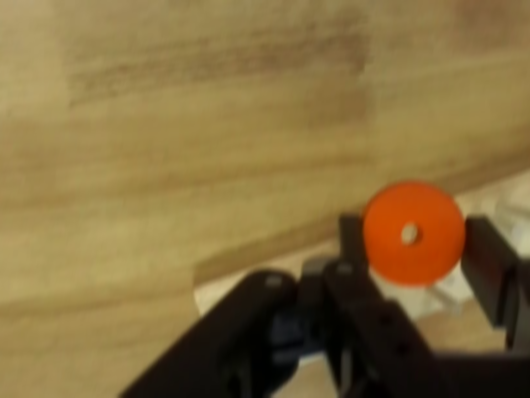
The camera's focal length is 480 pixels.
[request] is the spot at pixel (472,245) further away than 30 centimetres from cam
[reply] No
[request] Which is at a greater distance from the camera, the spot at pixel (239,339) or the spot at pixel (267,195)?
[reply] The spot at pixel (267,195)
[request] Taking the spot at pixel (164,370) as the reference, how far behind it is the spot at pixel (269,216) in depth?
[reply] 13.5 centimetres
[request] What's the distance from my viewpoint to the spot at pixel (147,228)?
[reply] 22.2 centimetres
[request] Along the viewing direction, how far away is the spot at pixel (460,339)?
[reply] 24.9 centimetres
